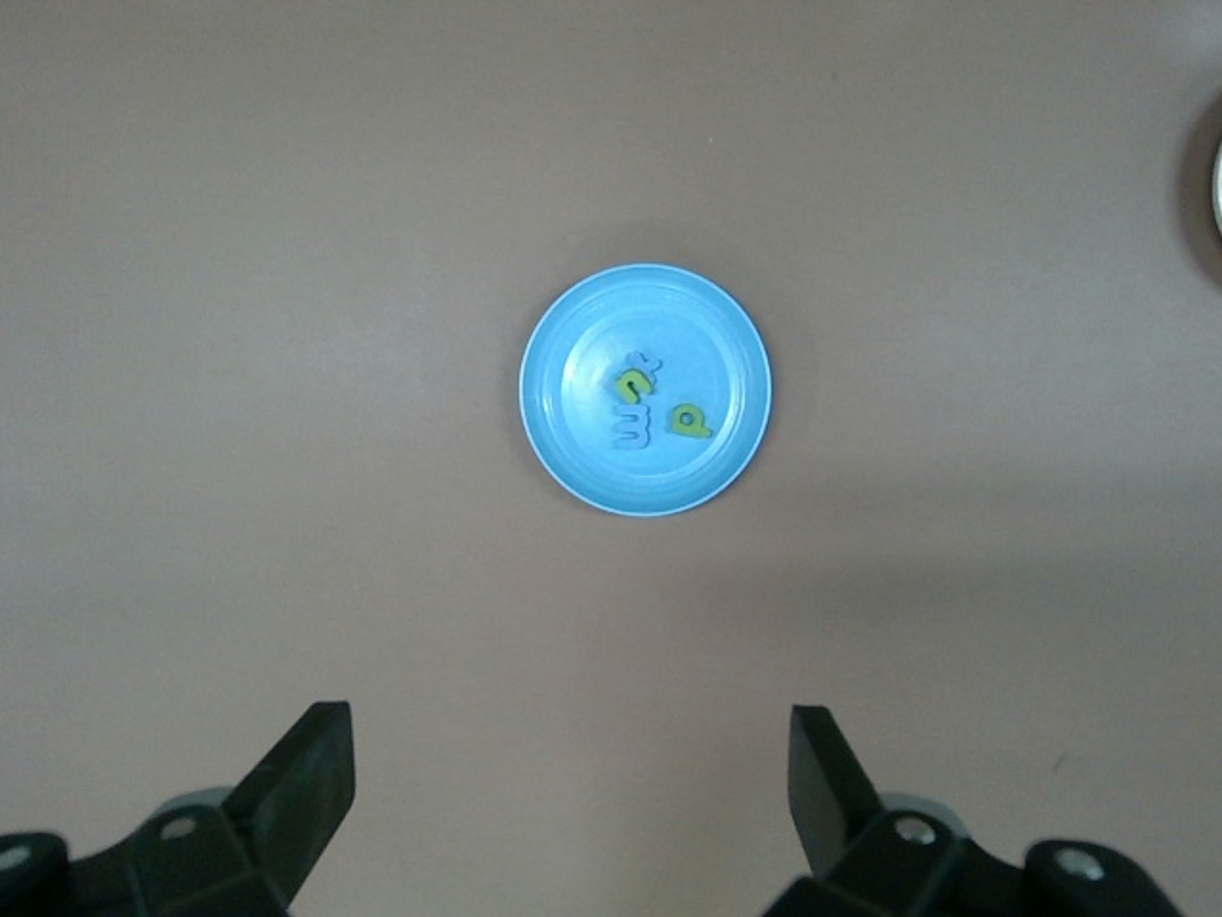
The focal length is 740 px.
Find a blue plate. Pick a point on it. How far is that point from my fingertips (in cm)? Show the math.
Where the fingertips would meet: at (570, 746), depth: about 16.4 cm
Blue plate: at (646, 381), depth: about 60.2 cm
Forward = object depth - fingertip depth = 60.2 - 16.4 = 43.8 cm
Right of the fingertips: about 3.4 cm
Down from the fingertips: about -13.2 cm
Straight-line distance = sqrt(forward^2 + right^2 + down^2) = sqrt(43.8^2 + 3.4^2 + (-13.2)^2) = 45.9 cm
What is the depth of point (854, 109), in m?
0.585
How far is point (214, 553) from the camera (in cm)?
62.8
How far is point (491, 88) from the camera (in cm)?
59.0
